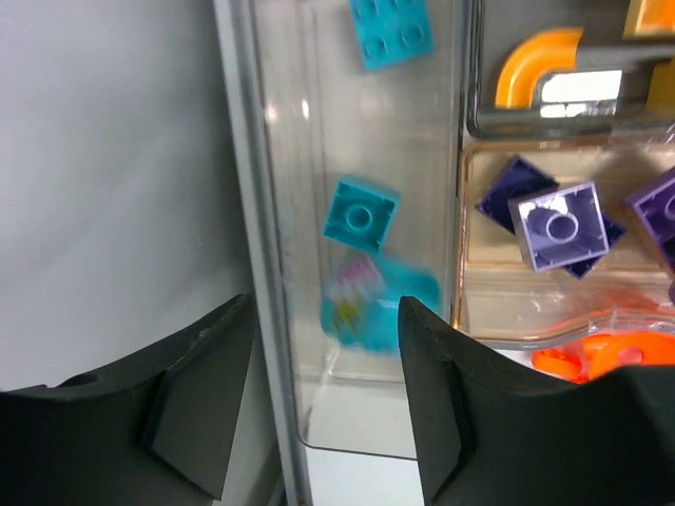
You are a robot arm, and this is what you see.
(1) If the photo is trimmed a little at a time from the bottom, which of the purple brick at (559, 224) or the hollow teal block at (394, 36) gets cut off first?
a. the purple brick
b. the hollow teal block
Solution: a.
(2) If a robot wrongly reported which side of the hollow teal block at (394, 36) the purple brick at (559, 224) is on, what did it report, left or right?
a. right
b. left
Solution: b.
(3) If this photo were mirrored horizontally, which would appear on the left, the hollow teal block at (394, 36) or the purple brick at (559, 224)?
a. the purple brick
b. the hollow teal block
Solution: a.
